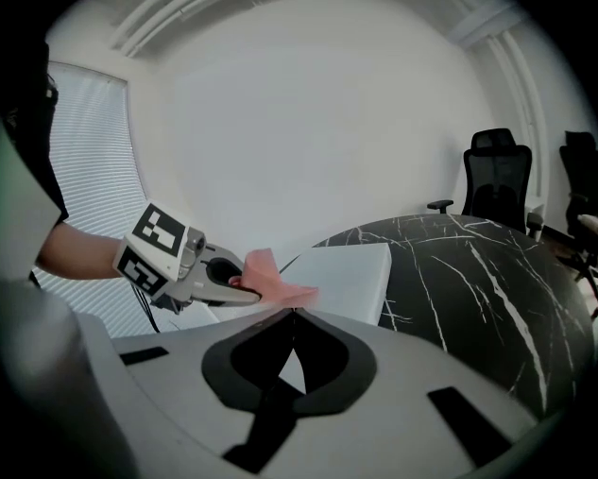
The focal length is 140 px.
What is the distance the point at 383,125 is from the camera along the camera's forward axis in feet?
2.14

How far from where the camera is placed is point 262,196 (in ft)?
2.79

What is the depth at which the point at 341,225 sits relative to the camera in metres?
0.89

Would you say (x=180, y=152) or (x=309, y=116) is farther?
(x=180, y=152)

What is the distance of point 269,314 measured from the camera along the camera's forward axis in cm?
9.6

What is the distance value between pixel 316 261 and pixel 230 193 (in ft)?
2.55

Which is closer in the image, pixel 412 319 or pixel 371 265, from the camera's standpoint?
pixel 412 319

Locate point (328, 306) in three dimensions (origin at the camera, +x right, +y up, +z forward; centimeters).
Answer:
(4.8, -11.0, 21.9)

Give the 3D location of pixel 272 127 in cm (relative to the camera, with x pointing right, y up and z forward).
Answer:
(-15.4, 65.8, 70.1)

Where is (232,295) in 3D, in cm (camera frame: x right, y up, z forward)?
(-9.1, -7.7, 17.9)

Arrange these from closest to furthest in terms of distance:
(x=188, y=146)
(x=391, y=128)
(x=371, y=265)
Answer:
(x=371, y=265) → (x=391, y=128) → (x=188, y=146)

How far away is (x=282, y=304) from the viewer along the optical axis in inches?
8.61

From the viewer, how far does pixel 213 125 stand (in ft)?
2.27

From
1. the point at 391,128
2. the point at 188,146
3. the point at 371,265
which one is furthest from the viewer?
the point at 188,146

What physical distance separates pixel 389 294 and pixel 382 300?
44 mm

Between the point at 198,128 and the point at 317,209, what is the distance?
98.6cm

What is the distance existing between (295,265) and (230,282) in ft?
0.70

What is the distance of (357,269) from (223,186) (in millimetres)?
925

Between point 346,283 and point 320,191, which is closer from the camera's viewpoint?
point 346,283

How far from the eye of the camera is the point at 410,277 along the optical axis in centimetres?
26.1

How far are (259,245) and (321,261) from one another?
69.2 centimetres

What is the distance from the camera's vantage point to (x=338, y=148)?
729mm

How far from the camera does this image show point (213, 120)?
679 mm
